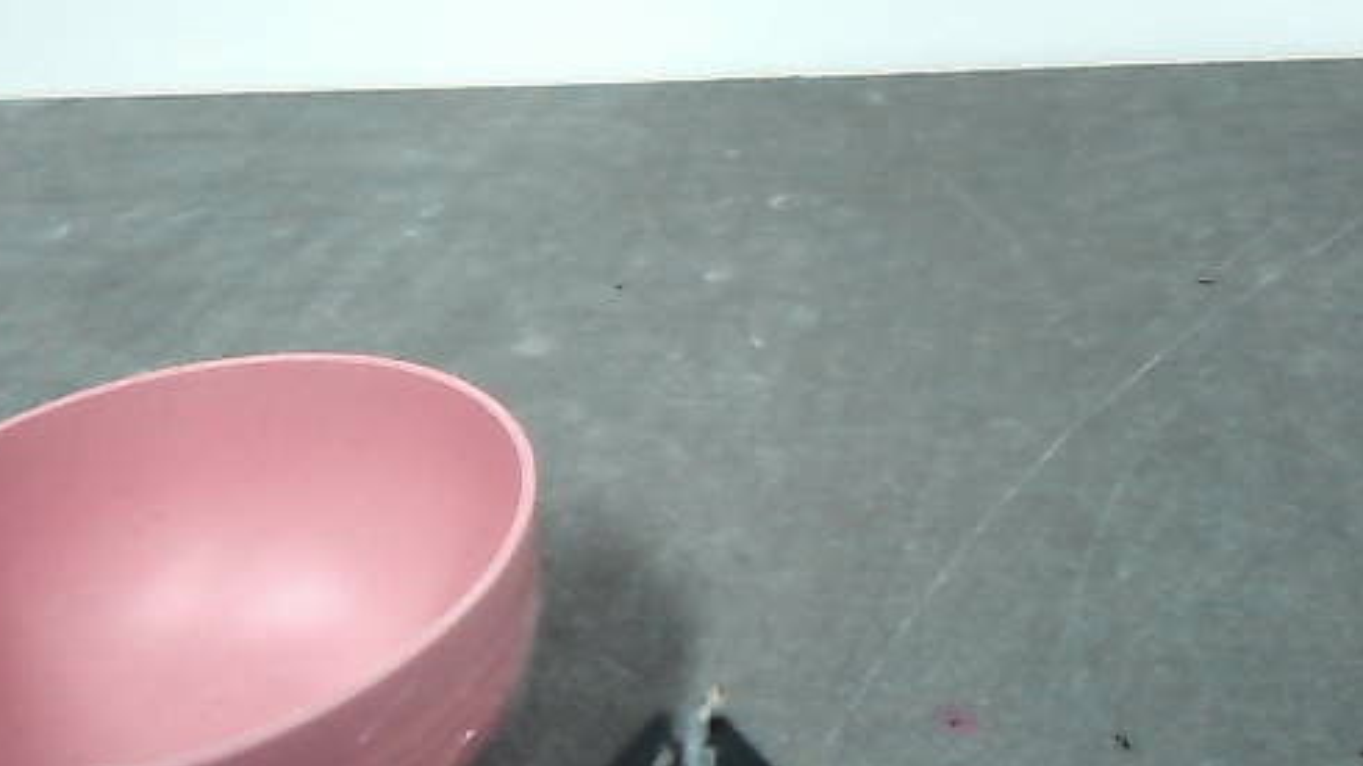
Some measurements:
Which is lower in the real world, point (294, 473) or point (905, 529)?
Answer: point (905, 529)
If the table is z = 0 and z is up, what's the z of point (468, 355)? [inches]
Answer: approx. 0.0 inches
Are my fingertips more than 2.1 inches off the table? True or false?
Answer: true
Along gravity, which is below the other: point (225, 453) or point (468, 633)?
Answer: point (225, 453)
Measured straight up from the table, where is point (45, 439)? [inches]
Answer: approx. 2.6 inches
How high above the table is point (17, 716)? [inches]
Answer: approx. 0.9 inches
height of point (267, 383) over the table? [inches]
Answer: approx. 2.6 inches
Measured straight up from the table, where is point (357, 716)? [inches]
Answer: approx. 2.8 inches
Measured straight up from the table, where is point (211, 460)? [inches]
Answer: approx. 2.0 inches
